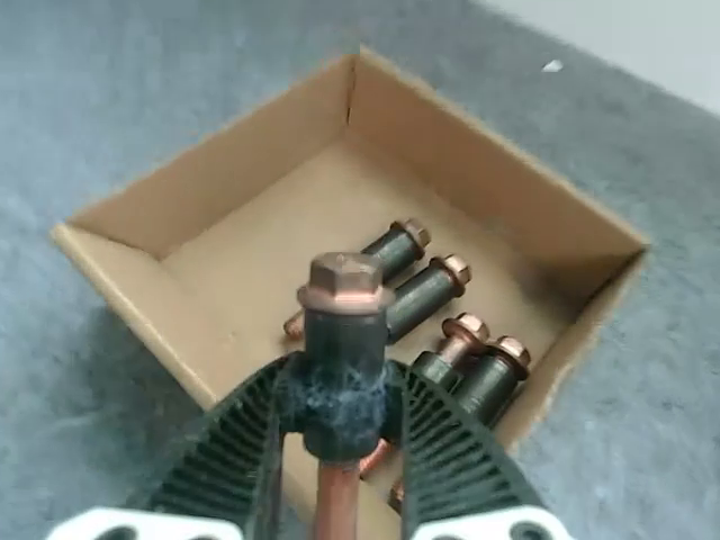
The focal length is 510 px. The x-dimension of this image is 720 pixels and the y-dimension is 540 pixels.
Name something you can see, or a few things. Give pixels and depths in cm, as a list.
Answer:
- black sleeve (339,354): 10.0 cm
- shallow brown cardboard box (215,186): 21.2 cm
- copper bolt (343,282): 9.7 cm

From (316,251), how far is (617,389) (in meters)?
0.14

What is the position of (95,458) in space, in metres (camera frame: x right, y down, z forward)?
(-0.098, 0.066, 0.179)

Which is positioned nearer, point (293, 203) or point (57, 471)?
point (57, 471)

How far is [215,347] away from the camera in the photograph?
184 mm

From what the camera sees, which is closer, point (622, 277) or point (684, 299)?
point (622, 277)

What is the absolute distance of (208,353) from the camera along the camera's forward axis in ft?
0.56

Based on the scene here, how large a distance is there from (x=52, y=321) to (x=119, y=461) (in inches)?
2.58

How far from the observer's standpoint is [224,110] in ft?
0.90

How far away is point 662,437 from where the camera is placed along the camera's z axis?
20.5 centimetres

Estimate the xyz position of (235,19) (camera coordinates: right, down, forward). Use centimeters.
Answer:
(-8.5, -15.5, 31.4)

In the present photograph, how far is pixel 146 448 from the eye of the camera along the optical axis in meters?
0.18

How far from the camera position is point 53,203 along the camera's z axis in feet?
0.76

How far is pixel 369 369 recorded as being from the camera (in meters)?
0.10

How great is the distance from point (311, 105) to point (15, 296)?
0.15 meters

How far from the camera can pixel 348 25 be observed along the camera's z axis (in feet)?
1.05

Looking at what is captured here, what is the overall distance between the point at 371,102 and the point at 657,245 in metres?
0.16

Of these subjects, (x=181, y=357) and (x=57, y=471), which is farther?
(x=57, y=471)
